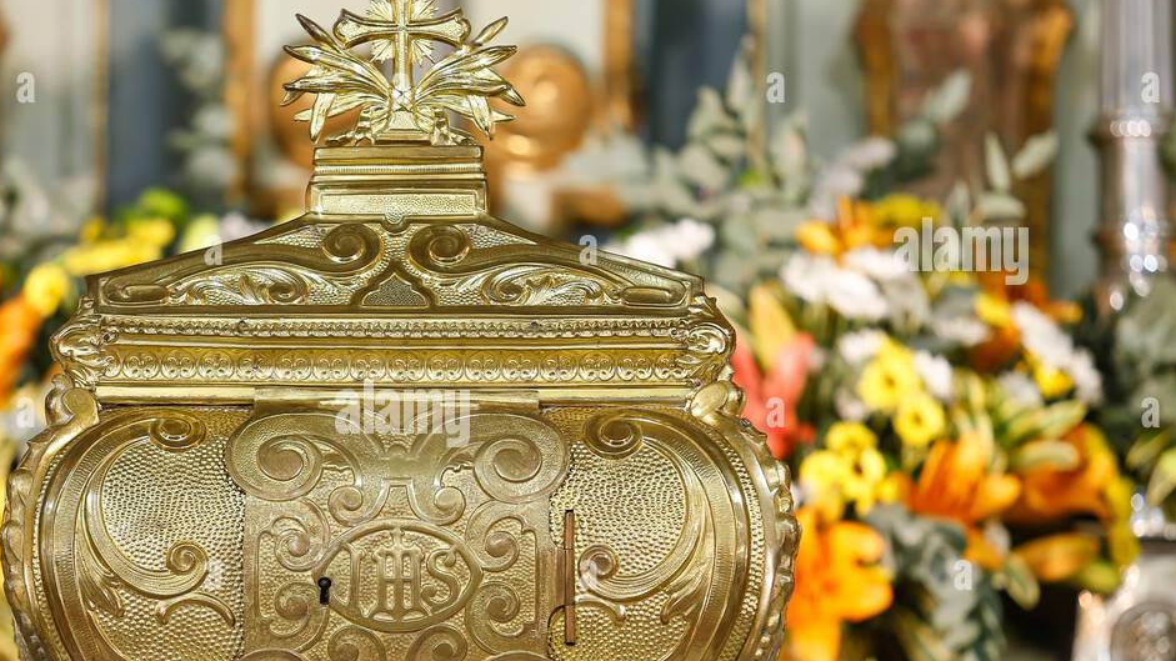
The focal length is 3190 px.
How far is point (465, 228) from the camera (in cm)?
184.6
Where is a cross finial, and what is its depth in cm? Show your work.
Position in the image: (403, 49)
Edges: (286, 51), (501, 75)
Span in the image = sqrt((501 - 286)^2 + (75 - 51)^2) = 216 px
Actual span ≈ 12.8 cm
Distance from the camera = focal length * actual span / span in the image = 3190 * 12.8 / 216 = 189.0 cm
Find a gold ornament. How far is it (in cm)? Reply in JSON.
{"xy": [398, 534], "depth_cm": 177.7}
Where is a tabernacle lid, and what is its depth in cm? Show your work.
Position in the image: (395, 254)
Edges: (93, 279), (696, 279)
Span in the image = 696 - 93 = 603 px
Actual span ≈ 34.3 cm
Distance from the camera = focal length * actual span / span in the image = 3190 * 34.3 / 603 = 181.5 cm
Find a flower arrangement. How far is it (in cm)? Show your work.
Position in the image: (891, 377)
Edges: (736, 65), (1004, 646)
Span in the image = sqrt((1004 - 736)^2 + (646 - 65)^2) = 640 px
Actual span ≈ 48.8 cm
Distance from the camera = focal length * actual span / span in the image = 3190 * 48.8 / 640 = 243.2 cm
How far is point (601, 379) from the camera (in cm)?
180.0
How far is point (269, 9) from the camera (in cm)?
299.4
